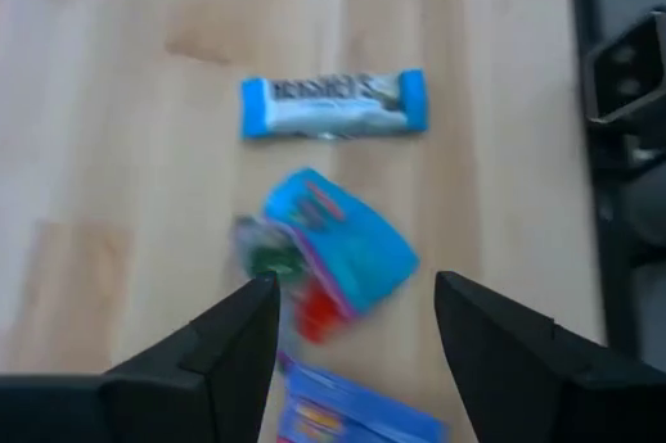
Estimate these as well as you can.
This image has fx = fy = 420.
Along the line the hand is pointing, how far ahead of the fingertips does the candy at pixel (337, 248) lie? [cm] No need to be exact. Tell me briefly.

Roughly 7 cm.

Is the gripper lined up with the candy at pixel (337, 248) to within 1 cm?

No.

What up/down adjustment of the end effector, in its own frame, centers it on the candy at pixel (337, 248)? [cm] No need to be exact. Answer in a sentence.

Shift 2 cm down.

